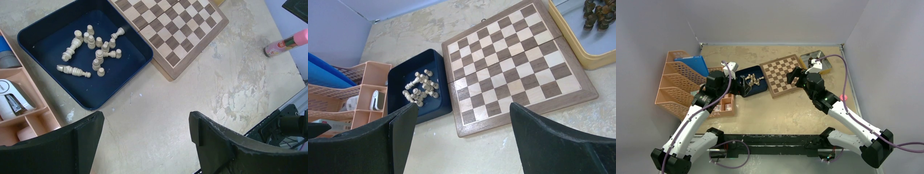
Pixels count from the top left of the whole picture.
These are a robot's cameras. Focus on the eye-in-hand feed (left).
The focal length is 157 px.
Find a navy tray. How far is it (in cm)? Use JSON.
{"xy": [105, 87], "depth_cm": 34.6}
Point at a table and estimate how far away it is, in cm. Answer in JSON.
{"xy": [182, 109], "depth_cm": 40.2}
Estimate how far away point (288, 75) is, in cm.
58.1
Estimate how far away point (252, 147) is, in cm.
6.6
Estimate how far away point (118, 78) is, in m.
0.359
